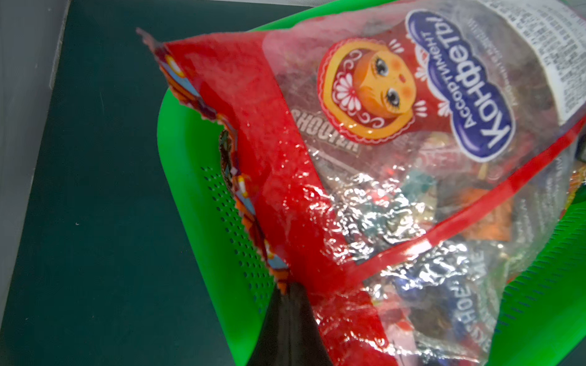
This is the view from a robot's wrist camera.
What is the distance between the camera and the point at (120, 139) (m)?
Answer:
0.221
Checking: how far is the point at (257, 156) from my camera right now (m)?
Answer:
0.081
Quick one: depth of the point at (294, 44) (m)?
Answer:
0.089
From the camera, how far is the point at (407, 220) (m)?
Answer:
0.085
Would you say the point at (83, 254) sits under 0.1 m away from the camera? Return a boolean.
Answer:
false
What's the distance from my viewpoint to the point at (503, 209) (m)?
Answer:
0.095
